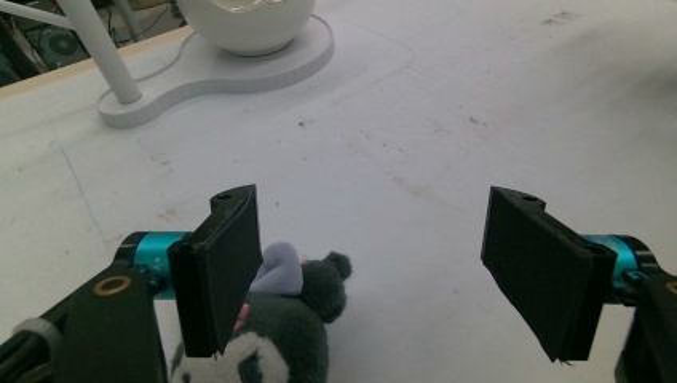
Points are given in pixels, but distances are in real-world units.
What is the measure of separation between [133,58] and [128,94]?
0.347 ft

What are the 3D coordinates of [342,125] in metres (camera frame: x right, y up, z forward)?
(0.003, 0.057, 0.295)

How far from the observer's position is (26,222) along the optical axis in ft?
0.787

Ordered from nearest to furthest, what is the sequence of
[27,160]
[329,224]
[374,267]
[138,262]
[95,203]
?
1. [138,262]
2. [374,267]
3. [329,224]
4. [95,203]
5. [27,160]

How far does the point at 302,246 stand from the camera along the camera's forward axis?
21.7 centimetres

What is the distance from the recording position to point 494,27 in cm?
40.3

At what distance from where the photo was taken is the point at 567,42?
0.375m

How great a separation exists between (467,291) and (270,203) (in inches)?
5.39

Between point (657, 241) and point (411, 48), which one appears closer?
point (657, 241)

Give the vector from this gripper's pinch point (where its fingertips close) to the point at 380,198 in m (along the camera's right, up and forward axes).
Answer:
(0.019, 0.003, 0.127)

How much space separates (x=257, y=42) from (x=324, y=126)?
0.112 m

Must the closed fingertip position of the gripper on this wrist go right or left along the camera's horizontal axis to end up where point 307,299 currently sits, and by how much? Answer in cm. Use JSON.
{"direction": "left", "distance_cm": 2.3}

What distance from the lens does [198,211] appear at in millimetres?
239

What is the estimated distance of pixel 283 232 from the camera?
0.736 ft

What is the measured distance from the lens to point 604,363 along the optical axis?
0.166 metres

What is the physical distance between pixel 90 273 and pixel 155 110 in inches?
6.36

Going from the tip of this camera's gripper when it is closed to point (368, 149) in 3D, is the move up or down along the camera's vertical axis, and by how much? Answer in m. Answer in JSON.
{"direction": "up", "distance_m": 0.041}

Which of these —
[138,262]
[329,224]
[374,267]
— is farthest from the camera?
[329,224]

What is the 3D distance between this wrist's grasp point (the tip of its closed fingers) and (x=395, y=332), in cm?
9.5

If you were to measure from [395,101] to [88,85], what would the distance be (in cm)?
31.7

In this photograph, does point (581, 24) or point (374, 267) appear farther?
point (581, 24)

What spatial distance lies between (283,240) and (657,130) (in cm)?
30.5

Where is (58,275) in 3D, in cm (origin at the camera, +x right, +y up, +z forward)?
(-17.2, -5.1, 21.0)

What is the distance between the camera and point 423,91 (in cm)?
32.3

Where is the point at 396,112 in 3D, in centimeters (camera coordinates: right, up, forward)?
(5.1, 7.0, 30.4)

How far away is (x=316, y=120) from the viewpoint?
301 millimetres

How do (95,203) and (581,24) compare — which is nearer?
(95,203)
